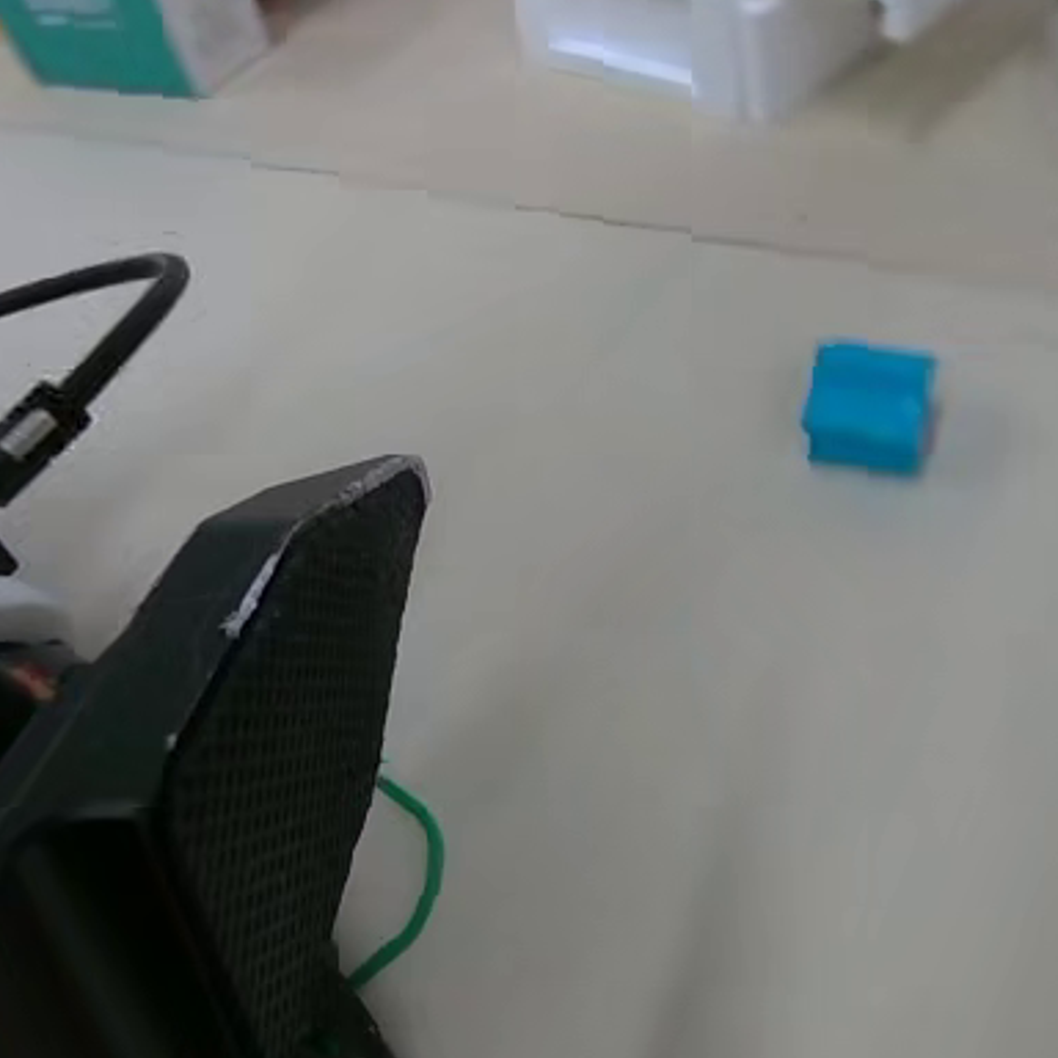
To fit around the blue block, the fingers should spread 30 mm.
